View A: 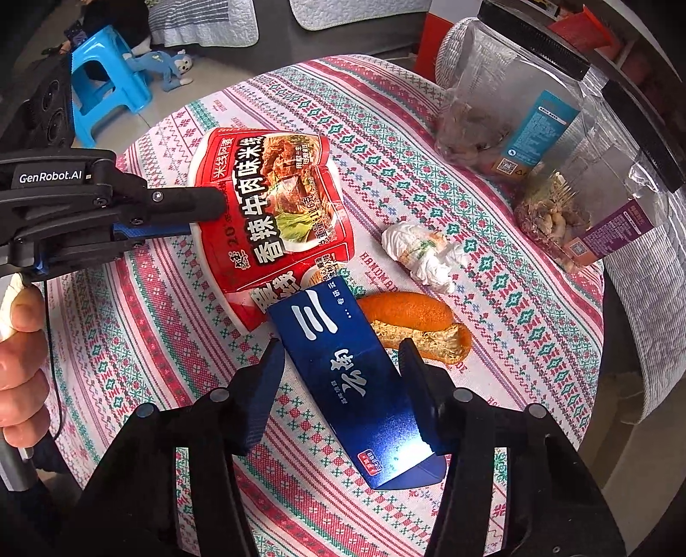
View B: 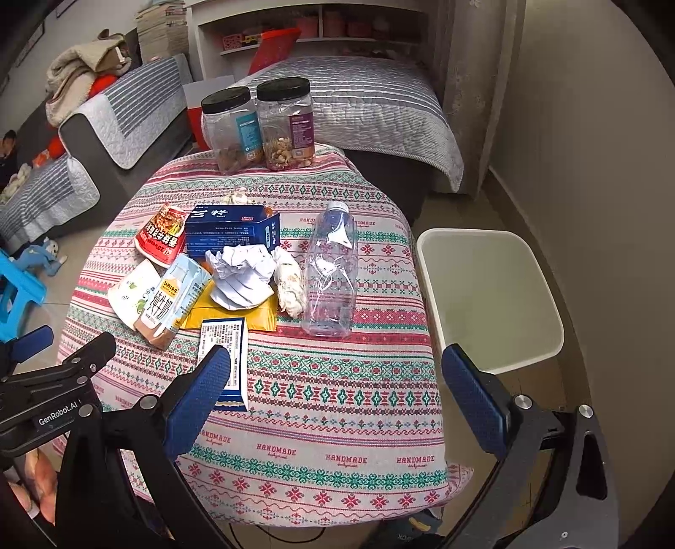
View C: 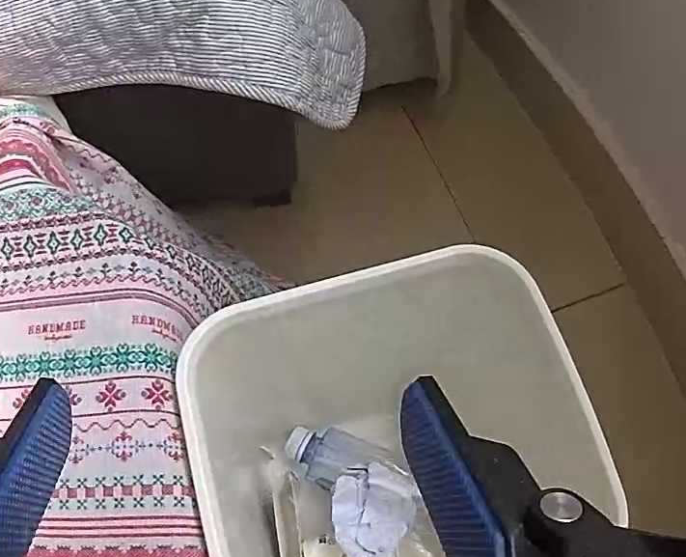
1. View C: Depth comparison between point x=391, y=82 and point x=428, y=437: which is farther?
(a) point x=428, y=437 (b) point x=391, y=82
b
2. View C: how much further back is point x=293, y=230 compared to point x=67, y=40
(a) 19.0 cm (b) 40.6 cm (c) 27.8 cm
c
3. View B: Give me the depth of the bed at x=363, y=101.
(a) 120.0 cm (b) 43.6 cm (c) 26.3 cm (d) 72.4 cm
b
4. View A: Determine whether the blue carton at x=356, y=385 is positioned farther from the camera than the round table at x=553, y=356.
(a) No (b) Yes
a
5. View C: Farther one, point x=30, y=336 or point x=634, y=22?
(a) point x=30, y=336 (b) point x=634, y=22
b
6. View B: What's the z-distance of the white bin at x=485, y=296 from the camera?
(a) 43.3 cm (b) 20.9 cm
a
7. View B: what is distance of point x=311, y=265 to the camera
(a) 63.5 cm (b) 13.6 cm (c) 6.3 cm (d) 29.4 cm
d
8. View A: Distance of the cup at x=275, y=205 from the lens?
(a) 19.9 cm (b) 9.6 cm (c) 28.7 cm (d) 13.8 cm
d
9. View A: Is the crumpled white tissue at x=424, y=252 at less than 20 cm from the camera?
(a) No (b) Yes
b
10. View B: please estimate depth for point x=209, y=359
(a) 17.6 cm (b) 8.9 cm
b
